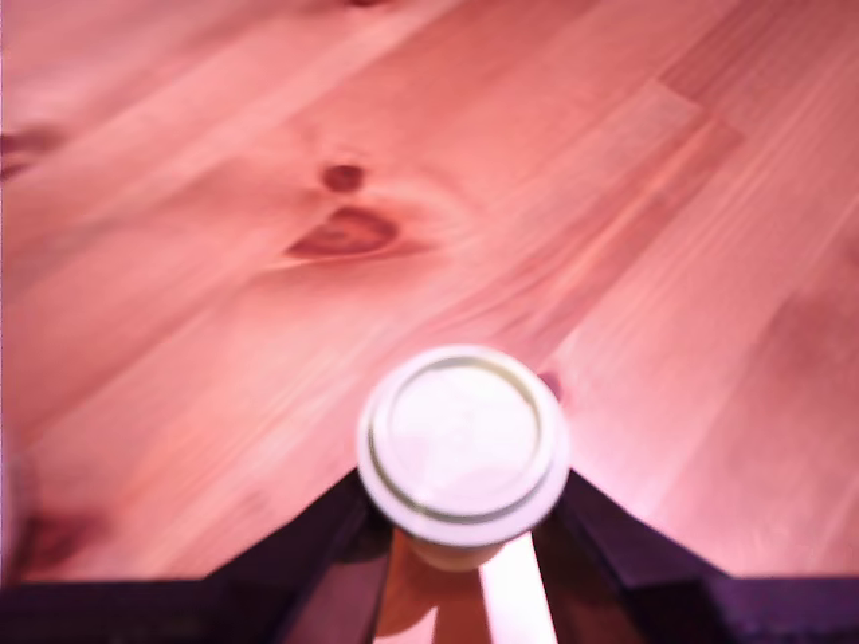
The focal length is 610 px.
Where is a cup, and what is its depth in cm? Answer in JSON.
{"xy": [463, 442], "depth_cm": 9.9}
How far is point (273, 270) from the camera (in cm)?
20.9
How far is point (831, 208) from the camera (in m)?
0.236
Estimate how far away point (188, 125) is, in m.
0.238
